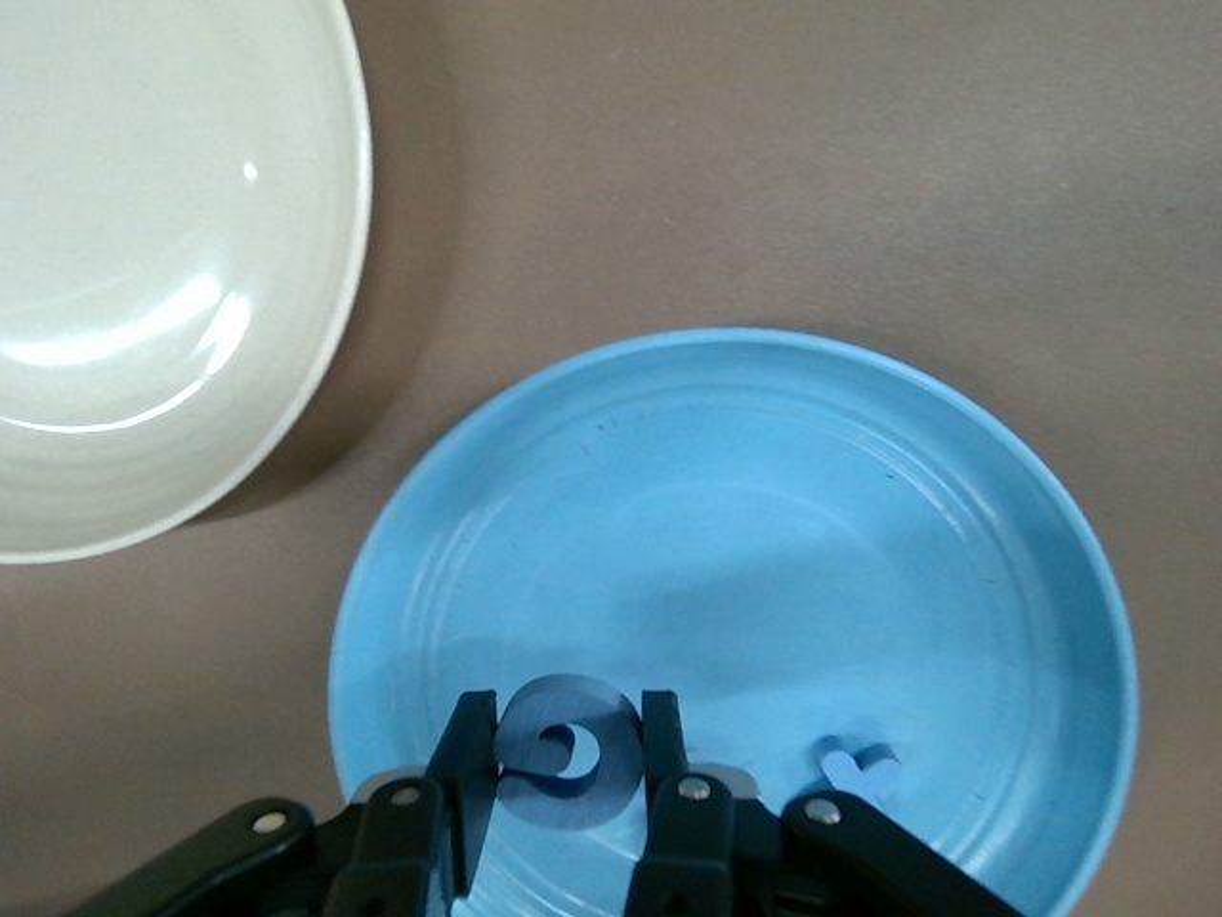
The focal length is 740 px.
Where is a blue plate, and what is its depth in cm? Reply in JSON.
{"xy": [774, 526], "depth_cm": 19.5}
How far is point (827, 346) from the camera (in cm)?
16.4
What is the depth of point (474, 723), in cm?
14.3
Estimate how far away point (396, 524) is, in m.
0.181
